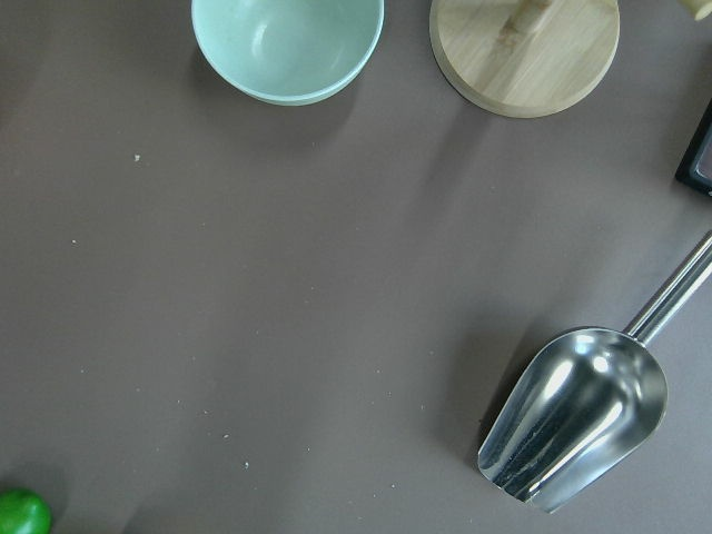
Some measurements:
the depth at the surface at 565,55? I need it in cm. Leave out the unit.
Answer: 40
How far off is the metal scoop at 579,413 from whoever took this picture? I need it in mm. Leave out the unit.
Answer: 383
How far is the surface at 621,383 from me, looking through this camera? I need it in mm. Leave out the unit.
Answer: 372
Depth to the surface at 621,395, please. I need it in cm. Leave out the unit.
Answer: 37
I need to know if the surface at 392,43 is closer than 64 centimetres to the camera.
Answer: Yes
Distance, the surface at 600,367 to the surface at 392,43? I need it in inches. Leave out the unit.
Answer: 12
